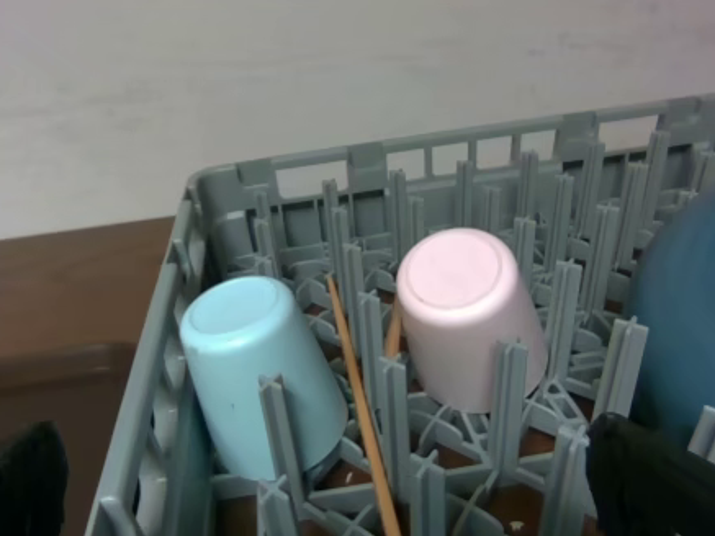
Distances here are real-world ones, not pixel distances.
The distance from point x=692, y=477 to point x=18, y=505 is 9.7 centimetres.
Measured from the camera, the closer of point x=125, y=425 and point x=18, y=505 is point x=18, y=505.
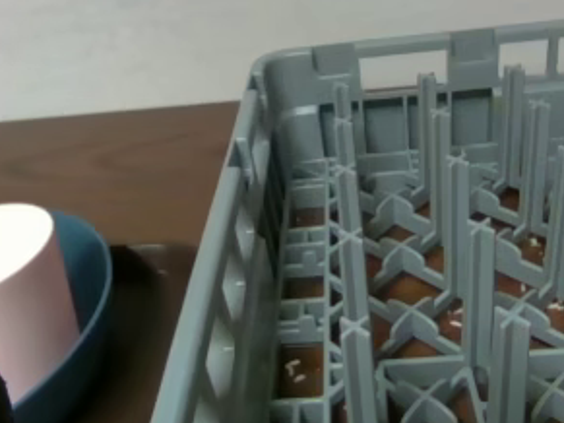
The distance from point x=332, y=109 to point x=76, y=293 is 21.1 centimetres.
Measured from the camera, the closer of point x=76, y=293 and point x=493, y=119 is point x=76, y=293.
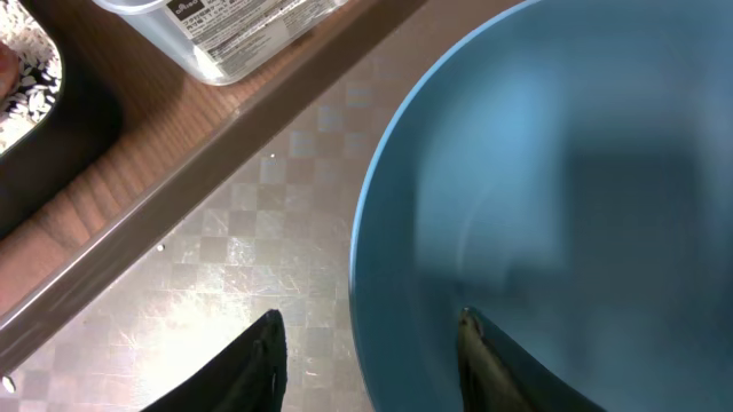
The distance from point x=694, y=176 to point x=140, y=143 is 24.8 centimetres.
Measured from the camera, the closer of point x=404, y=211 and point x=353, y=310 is point x=353, y=310.
